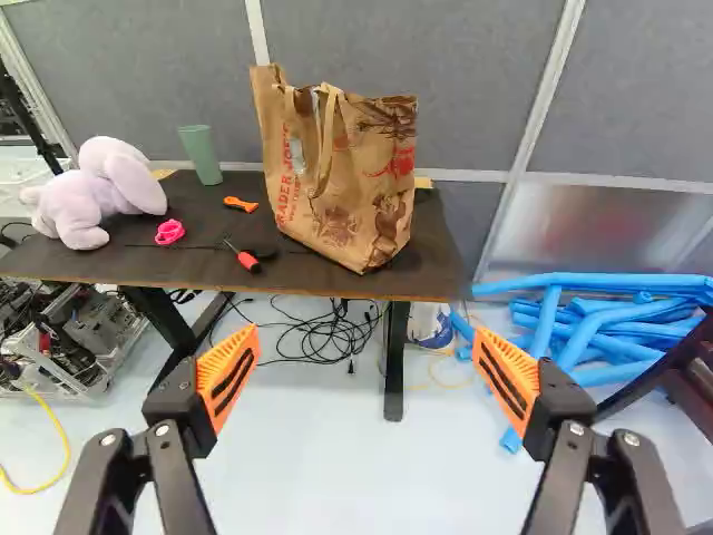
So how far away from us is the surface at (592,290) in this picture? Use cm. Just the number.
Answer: 118.4
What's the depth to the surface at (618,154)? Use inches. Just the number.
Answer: 35.9
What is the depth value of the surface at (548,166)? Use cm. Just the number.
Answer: 96.1
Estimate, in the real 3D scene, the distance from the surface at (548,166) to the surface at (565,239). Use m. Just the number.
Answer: 0.341
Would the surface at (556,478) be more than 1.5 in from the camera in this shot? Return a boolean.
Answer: True
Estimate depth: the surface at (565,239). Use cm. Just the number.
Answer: 112.2
